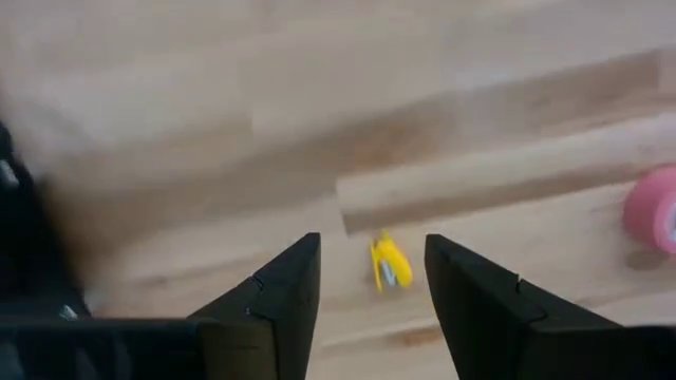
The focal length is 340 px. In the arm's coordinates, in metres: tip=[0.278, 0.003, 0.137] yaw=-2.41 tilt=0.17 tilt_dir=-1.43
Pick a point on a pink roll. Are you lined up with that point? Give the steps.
Pink roll: at (653, 209)
Where the gripper would land: (335, 179)
Offset right in the picture ≈ 0.223 m
Offset up in the picture ≈ -0.019 m
Picture right, in the arm's axes = (cos(yaw), sin(yaw)) = (cos(-2.41), sin(-2.41)) = (-0.744, -0.668)
Picture up, in the arm's axes = (-sin(yaw), cos(yaw)) = (0.668, -0.744)
Move = offset right × picture right + offset up × picture up = 0.223 × (-0.744, -0.668) + (-0.019) × (0.668, -0.744) = (-0.179, -0.135) m
New position = tip + move = (0.278, 0.003) + (-0.179, -0.135) = (0.099, -0.132) m
Length of the move = √((-0.179)² + (-0.135)²) = 0.224 m
Lined up (within 0.02 m)? 0.224 ≥ 0.02, so no
